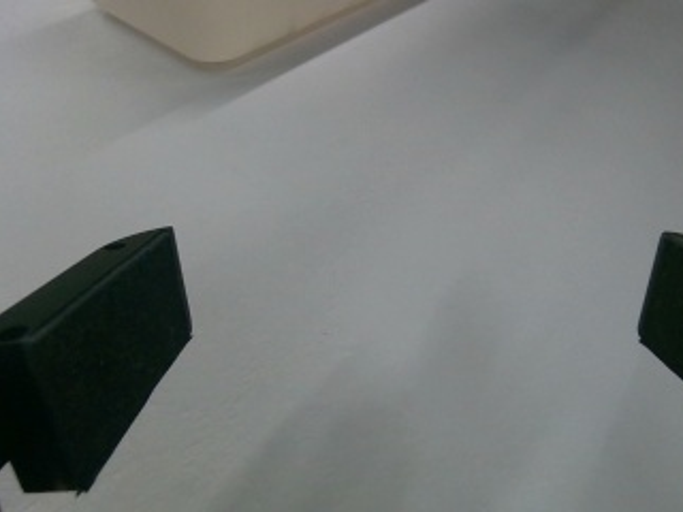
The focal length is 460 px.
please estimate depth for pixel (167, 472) 131 millimeters
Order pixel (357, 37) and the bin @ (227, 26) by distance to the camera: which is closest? the bin @ (227, 26)
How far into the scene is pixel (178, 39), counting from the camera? 253 millimeters
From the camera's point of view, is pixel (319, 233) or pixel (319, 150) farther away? pixel (319, 150)
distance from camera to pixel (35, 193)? 201 millimeters
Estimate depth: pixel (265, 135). 225 millimeters
